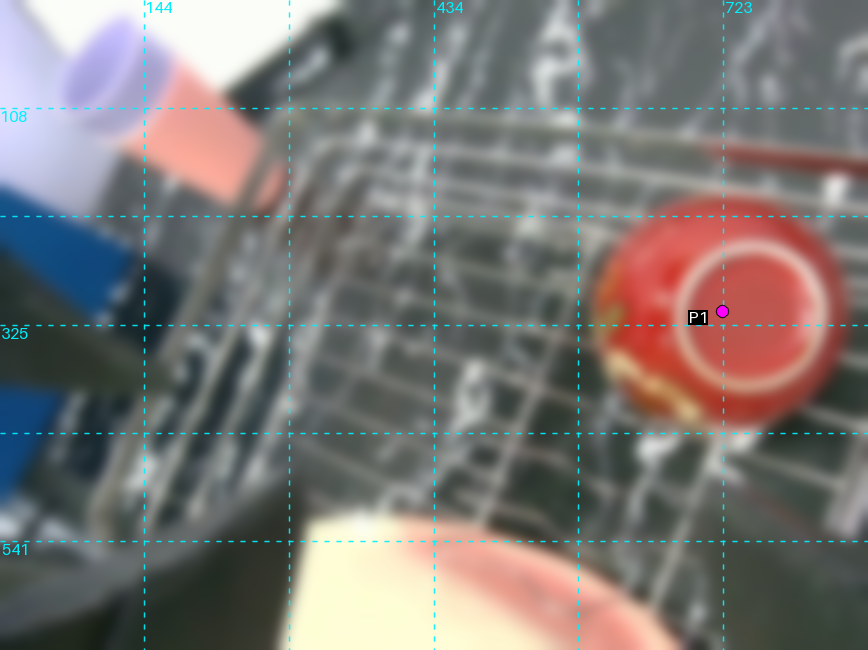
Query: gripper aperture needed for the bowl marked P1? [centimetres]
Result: Approximately 10.8 centimeters.
